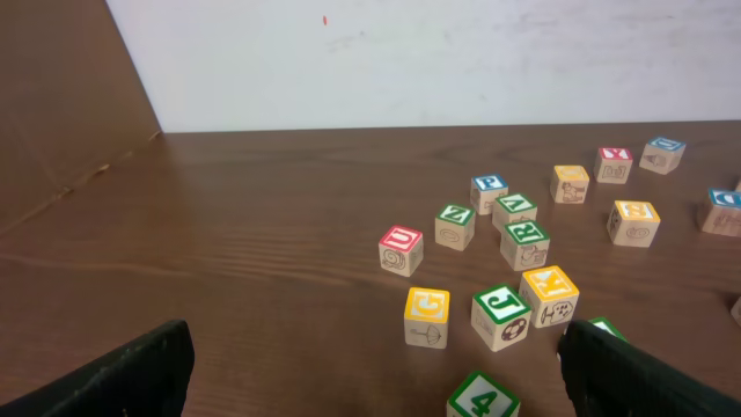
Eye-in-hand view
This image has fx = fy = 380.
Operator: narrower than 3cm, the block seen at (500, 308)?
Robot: no
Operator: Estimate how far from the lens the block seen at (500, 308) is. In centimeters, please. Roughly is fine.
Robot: Roughly 26cm from the viewpoint.
